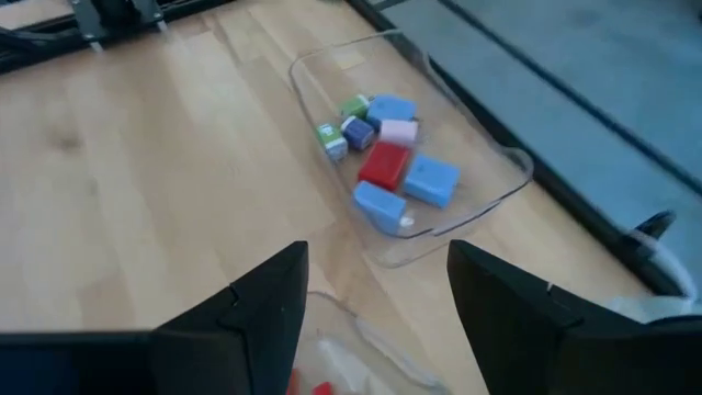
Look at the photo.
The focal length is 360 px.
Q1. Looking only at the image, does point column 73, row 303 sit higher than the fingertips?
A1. No.

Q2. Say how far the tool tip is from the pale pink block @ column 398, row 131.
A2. I'd put it at 35.5 cm.

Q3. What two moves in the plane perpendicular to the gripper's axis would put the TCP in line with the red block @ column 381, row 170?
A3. You'd move 2.6 cm to the right and 6.7 cm down.

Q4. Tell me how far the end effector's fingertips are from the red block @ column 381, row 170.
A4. It's 32.3 cm.

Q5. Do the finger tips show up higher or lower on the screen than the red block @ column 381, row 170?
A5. In the image, the finger tips appear lower than the red block @ column 381, row 170.

